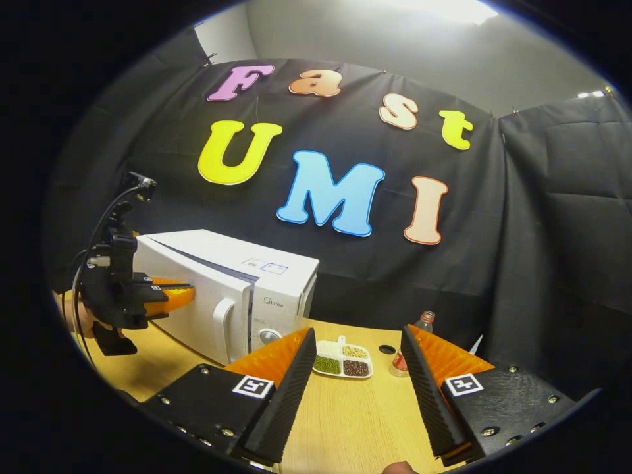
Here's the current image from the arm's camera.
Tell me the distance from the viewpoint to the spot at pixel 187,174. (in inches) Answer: 29 inches.
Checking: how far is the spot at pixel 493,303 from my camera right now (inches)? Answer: 21 inches.
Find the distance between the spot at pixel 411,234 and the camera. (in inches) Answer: 28 inches.
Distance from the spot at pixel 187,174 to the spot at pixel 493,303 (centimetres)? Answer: 136 centimetres.
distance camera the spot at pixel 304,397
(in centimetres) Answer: 29 centimetres.
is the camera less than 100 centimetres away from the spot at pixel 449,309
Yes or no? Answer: Yes.
